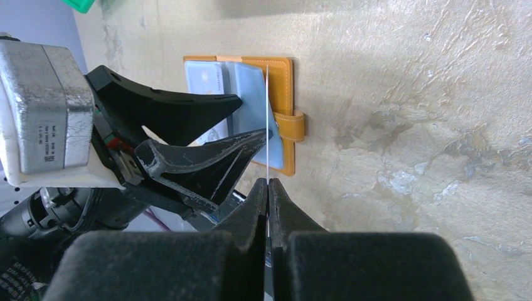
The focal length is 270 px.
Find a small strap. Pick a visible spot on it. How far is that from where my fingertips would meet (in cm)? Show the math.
Where the fingertips would meet: at (268, 182), depth ≈ 15.0 cm
Small strap: at (290, 123), depth ≈ 21.8 cm
Ahead = object depth − fingertip depth = 21.8 − 15.0 = 6.8 cm
Right of the fingertips ≈ 1.7 cm
Down from the fingertips ≈ -4.0 cm
Total distance = √(ahead² + right² + down²) = √(6.8² + 1.7² + (-4.0)²) = 8.1 cm
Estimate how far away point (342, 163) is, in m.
0.209
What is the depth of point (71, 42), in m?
0.621
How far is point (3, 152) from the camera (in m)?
0.109
